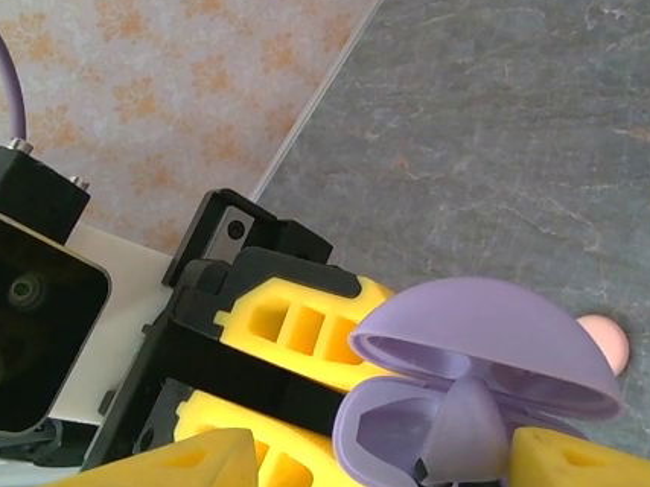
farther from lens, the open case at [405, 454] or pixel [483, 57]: pixel [483, 57]
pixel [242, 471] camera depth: 8.8 cm
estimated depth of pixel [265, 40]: 75.6 cm
